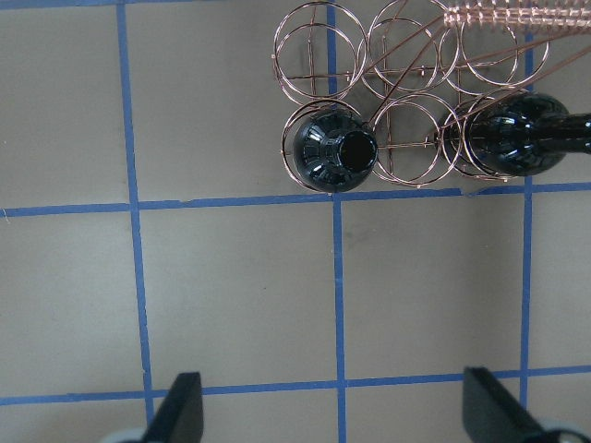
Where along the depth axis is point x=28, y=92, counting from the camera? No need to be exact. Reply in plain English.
In camera coordinates, point x=28, y=92 has a depth of 20 inches.
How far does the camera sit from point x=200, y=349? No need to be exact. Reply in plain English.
The distance between the lens and point x=200, y=349 is 21 inches.
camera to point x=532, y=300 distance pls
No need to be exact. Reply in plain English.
From where the picture was taken, point x=532, y=300 is about 21 inches away.
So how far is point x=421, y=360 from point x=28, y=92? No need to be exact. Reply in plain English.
The Euclidean distance from point x=421, y=360 to point x=28, y=92 measures 23 inches.
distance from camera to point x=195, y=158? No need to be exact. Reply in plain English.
Looking through the camera, point x=195, y=158 is about 20 inches away.
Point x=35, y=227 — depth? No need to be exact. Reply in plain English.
Relative to the camera, point x=35, y=227 sits at a depth of 20 inches.
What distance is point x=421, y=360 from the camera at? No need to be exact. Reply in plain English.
The camera sees point x=421, y=360 at a depth of 22 inches.
